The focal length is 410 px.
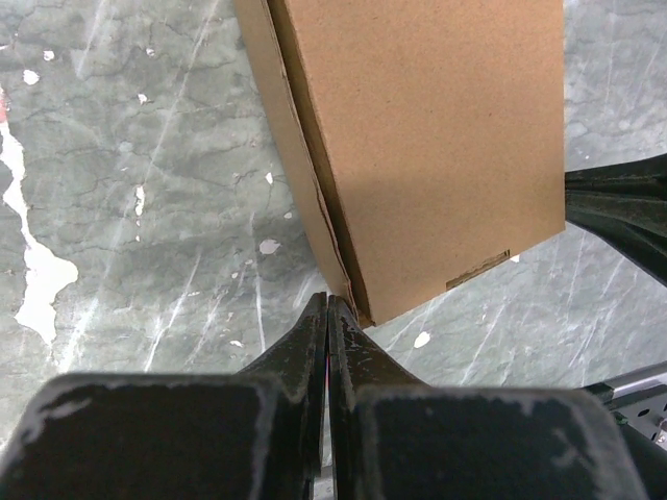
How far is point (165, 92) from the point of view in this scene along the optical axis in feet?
0.45

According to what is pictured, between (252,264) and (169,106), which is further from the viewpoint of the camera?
(252,264)

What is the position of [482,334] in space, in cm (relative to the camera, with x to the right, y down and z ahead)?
(9.0, 5.0, 24.6)

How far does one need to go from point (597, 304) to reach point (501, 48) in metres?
0.24

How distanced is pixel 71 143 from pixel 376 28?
0.340 feet

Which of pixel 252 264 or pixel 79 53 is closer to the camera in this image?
pixel 79 53

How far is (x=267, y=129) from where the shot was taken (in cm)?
15.6

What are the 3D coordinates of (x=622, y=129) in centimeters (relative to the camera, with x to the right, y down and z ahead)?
(17.0, -7.2, 23.6)

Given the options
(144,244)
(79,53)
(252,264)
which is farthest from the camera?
(252,264)

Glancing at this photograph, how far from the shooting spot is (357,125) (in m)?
0.11

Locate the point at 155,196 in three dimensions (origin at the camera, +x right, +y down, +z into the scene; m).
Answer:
(-0.064, -0.021, 0.148)

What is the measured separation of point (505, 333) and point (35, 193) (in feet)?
0.82

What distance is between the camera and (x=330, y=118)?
0.10 m

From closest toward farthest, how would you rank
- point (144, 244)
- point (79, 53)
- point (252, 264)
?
point (79, 53), point (144, 244), point (252, 264)

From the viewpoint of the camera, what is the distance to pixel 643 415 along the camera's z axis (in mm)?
353

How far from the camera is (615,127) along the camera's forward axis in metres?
0.23

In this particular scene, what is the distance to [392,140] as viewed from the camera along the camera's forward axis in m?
0.11

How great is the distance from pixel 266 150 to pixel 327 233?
0.180ft

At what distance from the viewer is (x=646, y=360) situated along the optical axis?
1.130 feet

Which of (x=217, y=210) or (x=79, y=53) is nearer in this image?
(x=79, y=53)

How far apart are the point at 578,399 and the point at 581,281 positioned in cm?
27.9

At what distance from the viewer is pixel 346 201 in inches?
4.48

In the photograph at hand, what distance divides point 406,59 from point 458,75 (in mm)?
17
